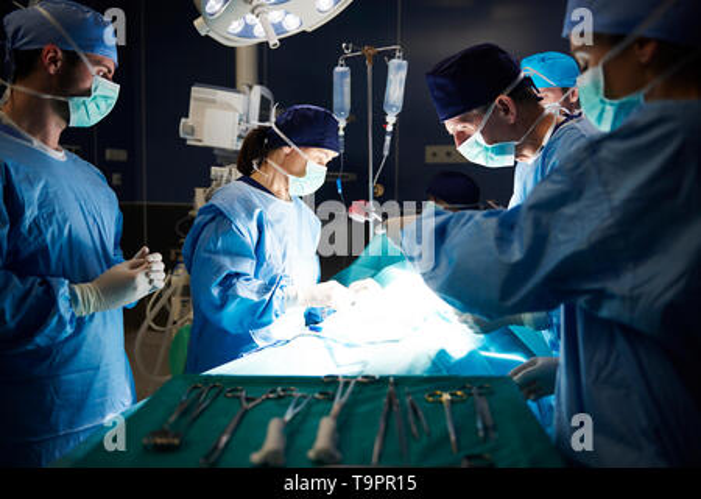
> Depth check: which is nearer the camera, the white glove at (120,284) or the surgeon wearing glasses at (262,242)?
the white glove
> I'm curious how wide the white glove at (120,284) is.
~0.09 m
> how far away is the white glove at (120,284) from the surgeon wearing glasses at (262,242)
~0.45 m
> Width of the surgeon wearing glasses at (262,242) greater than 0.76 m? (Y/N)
N
